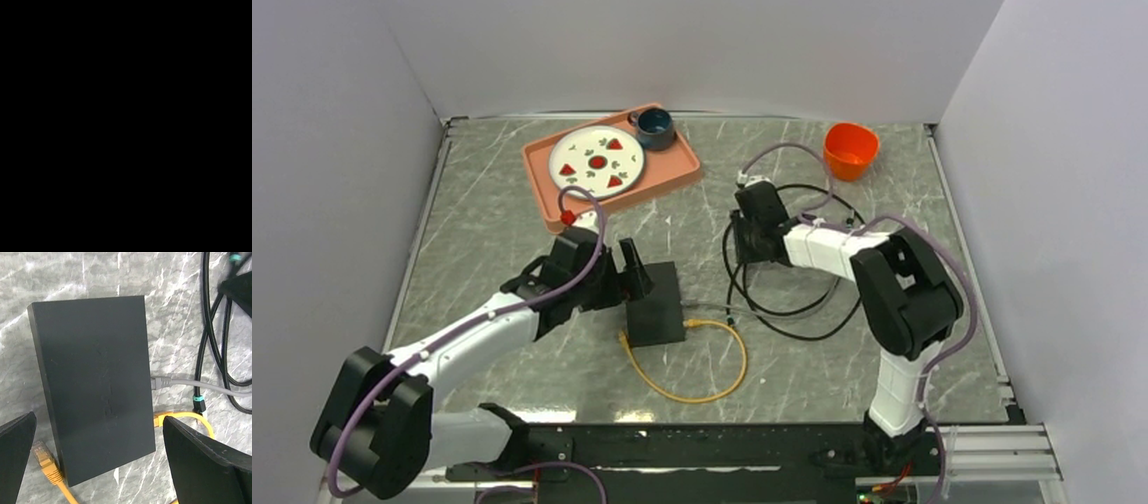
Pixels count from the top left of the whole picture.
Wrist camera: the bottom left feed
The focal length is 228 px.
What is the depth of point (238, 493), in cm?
6.3
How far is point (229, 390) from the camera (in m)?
0.32
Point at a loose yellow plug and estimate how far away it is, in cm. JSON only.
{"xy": [43, 456], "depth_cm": 20.6}
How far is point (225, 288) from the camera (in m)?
0.26
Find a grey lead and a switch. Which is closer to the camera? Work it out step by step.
Grey lead: at (161, 382), depth ~ 24.6 cm
Switch: at (94, 385), depth ~ 19.6 cm
Compare the depths: 19.6 < 24.6
Closer: switch
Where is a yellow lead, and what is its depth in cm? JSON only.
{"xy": [185, 415], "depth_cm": 27.1}
